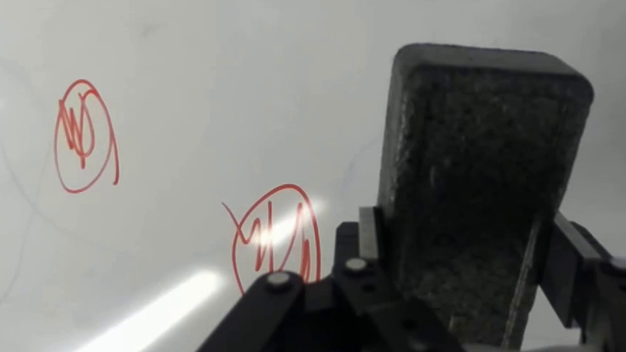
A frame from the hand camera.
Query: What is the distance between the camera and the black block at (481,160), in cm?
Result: About 13.5 cm.
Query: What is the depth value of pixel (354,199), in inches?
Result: Around 12.3 in.
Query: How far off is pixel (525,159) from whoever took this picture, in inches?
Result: Maybe 5.3 in.
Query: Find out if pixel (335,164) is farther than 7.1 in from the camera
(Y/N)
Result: Y
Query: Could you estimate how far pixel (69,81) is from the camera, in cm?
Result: 35.6 cm from the camera.
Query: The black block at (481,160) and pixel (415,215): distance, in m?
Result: ~0.024 m
